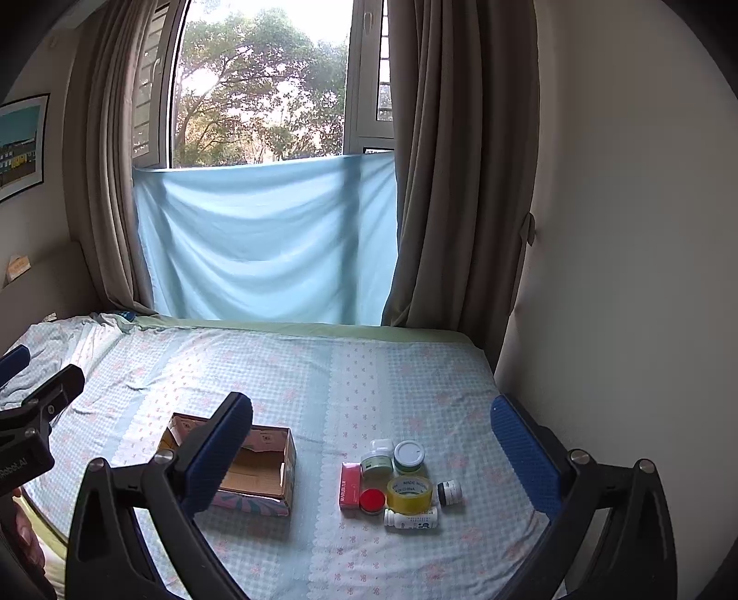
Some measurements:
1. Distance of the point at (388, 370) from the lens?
87.0 cm
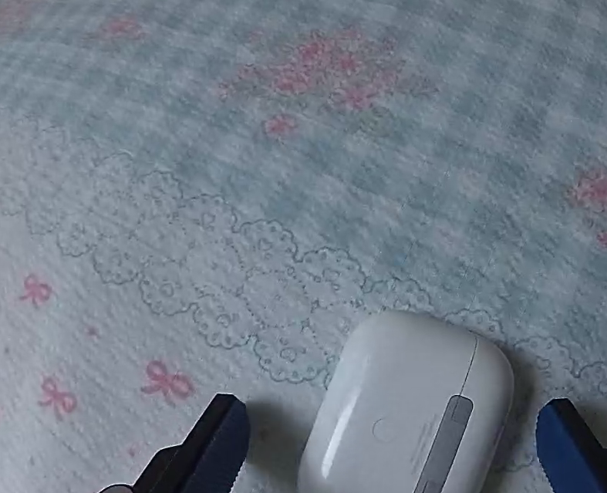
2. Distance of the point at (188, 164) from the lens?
15.0 cm
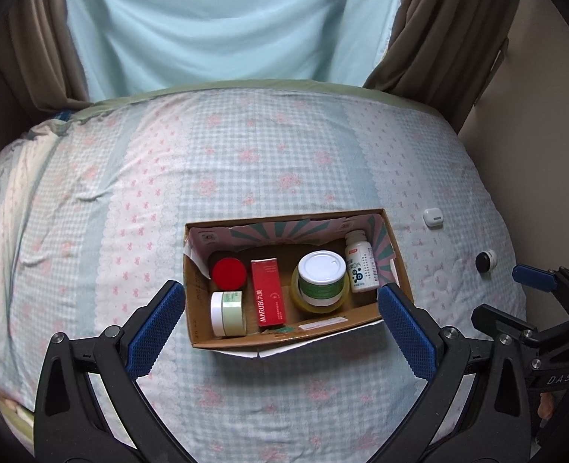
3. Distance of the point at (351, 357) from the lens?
34.3 cm
